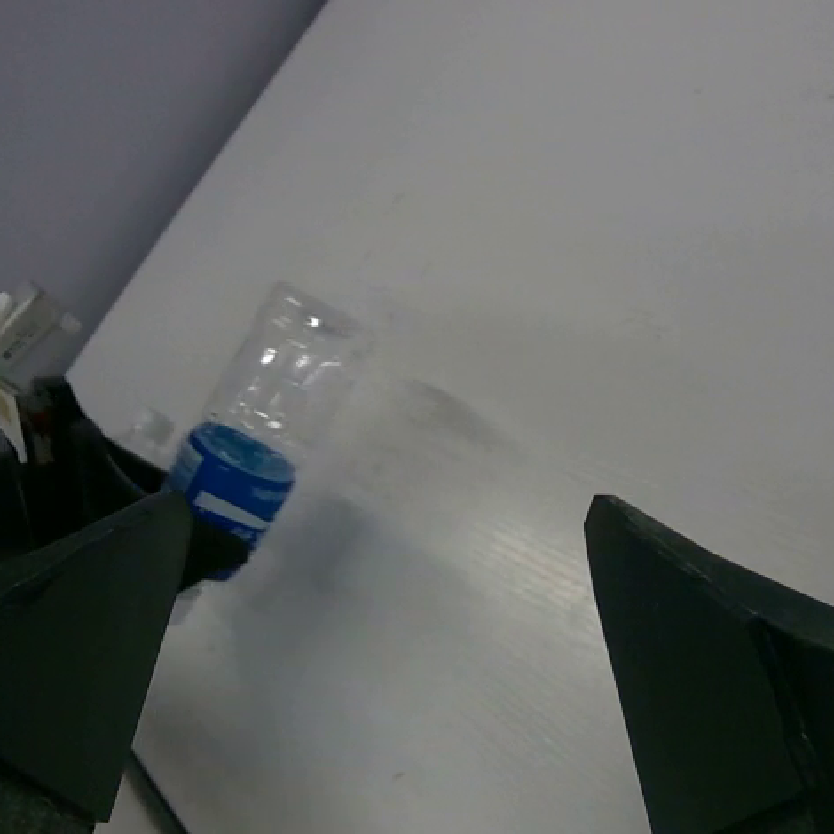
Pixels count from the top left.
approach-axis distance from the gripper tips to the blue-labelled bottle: 26 centimeters
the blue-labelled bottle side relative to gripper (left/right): Left
